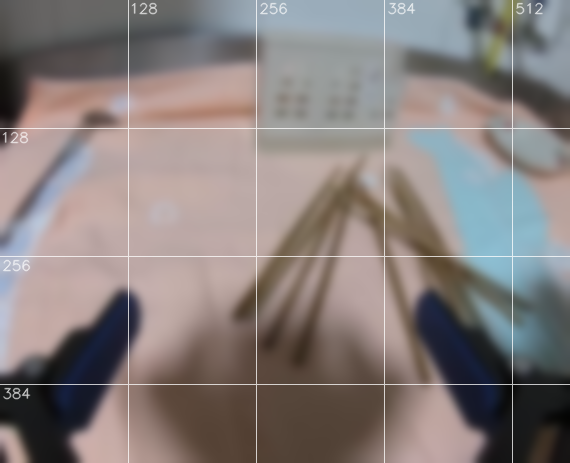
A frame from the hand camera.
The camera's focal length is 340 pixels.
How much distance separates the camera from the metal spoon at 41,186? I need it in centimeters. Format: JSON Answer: {"answer_cm": 30.1}
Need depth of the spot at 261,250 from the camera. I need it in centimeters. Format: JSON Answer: {"answer_cm": 29.5}
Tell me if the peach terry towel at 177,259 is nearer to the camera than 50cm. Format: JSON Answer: {"answer": true}
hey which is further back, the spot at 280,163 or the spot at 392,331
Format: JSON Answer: {"answer": "spot at 280,163"}
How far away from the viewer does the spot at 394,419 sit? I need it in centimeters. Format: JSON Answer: {"answer_cm": 19.5}
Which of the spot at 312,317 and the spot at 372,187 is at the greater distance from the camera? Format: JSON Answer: {"answer": "spot at 372,187"}
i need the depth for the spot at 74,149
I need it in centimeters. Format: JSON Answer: {"answer_cm": 35.6}
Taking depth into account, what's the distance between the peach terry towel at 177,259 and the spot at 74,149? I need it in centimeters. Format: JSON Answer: {"answer_cm": 22.7}
